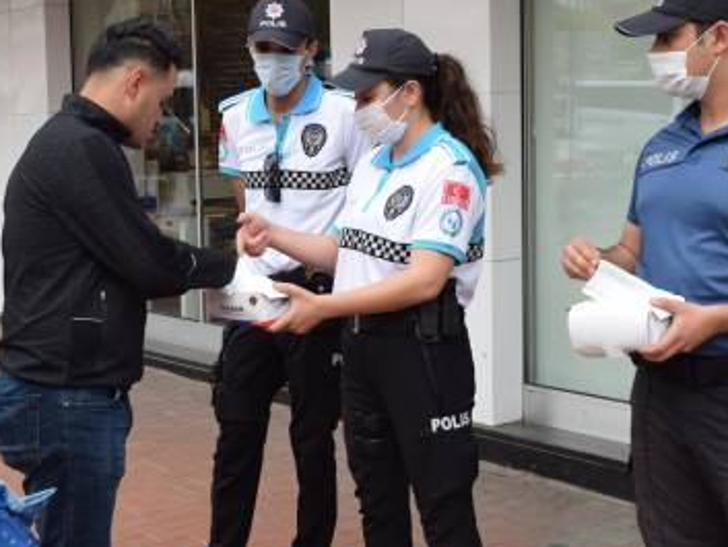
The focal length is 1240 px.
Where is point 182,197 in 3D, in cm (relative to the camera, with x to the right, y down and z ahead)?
(-127, -54, 860)

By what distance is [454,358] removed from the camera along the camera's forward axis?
137 inches

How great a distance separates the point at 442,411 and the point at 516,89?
111 inches

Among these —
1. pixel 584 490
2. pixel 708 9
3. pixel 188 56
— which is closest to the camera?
pixel 708 9

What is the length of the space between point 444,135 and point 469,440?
33.4 inches

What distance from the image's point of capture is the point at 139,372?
314 cm

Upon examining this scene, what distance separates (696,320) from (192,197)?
6112 millimetres

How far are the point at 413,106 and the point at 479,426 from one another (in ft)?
9.39

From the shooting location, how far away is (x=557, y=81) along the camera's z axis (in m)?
5.92

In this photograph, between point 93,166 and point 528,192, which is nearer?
point 93,166

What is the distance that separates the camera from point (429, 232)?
3306 mm

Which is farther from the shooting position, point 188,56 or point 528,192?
point 188,56

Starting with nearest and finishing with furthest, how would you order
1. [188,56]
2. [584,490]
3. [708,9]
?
1. [708,9]
2. [584,490]
3. [188,56]

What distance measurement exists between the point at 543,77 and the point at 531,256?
86 cm

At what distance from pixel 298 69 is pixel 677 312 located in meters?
1.84

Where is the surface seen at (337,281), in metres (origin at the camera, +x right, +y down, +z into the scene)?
(-0.08, 0.02, 3.58)

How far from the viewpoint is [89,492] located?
3.03 m

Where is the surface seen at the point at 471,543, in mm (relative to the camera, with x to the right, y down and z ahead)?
(295, 750, 3486)

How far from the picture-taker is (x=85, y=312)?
2.98 metres

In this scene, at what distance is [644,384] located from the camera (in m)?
3.08

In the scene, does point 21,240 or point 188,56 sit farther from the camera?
point 188,56

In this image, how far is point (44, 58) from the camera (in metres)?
8.94

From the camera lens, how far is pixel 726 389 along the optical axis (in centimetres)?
286
